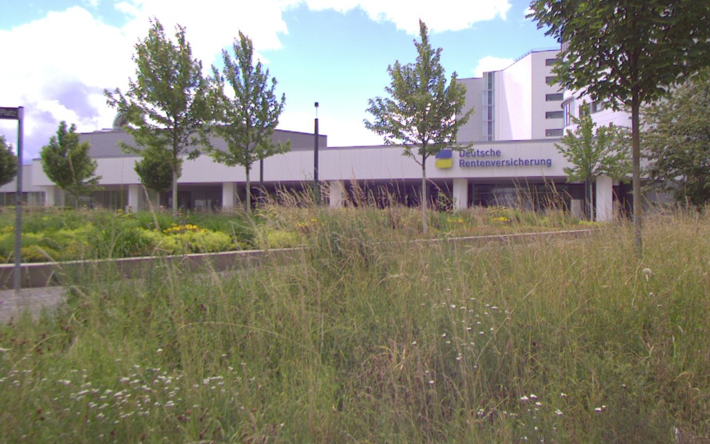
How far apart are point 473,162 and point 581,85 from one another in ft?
97.6

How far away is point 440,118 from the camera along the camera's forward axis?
18.6m

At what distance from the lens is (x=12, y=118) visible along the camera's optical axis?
31.4ft

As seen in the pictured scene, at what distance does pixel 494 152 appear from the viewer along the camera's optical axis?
38298 mm

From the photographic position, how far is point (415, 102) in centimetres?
1761

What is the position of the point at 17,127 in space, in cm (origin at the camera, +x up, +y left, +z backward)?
(153, 561, -961)

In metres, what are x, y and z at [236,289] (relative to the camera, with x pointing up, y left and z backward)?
(-0.63, 1.14, -5.53)

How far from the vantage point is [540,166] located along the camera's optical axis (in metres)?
37.2

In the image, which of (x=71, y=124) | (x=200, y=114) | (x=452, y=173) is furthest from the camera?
(x=452, y=173)

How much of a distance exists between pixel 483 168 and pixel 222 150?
23189 mm

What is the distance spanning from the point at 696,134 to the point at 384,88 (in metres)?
9.74

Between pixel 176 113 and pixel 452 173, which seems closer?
pixel 176 113

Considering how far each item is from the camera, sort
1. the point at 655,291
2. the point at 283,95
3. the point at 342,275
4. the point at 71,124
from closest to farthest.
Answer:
the point at 342,275, the point at 655,291, the point at 283,95, the point at 71,124

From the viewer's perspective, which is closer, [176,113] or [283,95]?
[176,113]

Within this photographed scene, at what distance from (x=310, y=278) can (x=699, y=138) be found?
1490 centimetres

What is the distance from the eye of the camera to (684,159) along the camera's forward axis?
584 inches

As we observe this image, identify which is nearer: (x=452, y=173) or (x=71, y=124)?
(x=71, y=124)

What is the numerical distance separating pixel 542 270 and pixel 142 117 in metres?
16.8

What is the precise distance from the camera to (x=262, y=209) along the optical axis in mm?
15191

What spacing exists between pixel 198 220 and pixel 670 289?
42.9 feet

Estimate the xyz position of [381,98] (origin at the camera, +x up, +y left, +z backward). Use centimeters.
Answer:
(389, -89, -1825)

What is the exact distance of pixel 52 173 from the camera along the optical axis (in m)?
32.6

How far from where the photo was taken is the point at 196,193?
56801 millimetres
